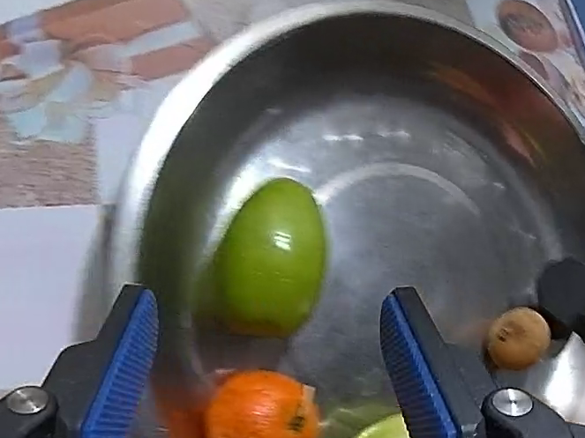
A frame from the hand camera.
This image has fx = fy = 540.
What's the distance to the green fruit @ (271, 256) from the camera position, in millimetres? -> That's 165 millimetres.
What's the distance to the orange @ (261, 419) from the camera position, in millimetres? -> That's 148 millimetres.
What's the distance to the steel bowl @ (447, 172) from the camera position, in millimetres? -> That's 238 millimetres.
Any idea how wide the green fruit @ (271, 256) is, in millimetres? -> Best guess: 34 millimetres.
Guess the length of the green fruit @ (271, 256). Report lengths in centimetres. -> I'd guess 5.2 centimetres.
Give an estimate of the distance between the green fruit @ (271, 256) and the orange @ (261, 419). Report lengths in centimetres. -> Straight line: 5.0 centimetres.
